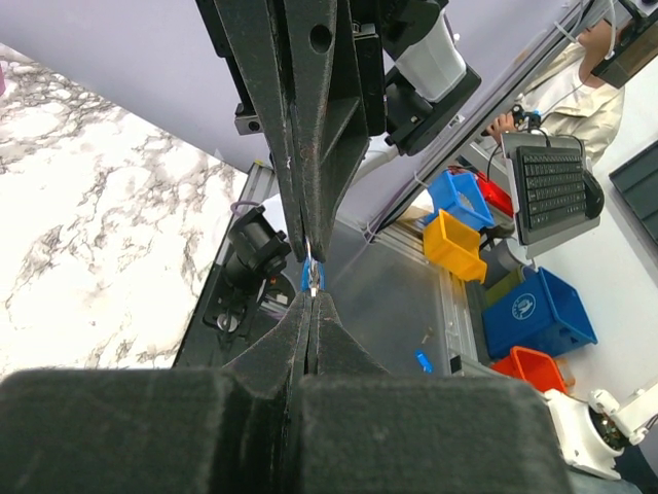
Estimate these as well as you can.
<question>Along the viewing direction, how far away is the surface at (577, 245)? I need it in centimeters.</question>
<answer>252.6</answer>
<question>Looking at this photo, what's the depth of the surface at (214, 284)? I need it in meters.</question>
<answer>0.626</answer>
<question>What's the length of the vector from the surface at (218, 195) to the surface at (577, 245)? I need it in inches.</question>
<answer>98.7</answer>
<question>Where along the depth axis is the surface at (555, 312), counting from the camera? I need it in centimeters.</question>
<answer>203.6</answer>
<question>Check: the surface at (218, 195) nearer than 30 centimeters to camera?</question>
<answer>no</answer>
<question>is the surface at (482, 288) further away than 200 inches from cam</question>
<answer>no</answer>
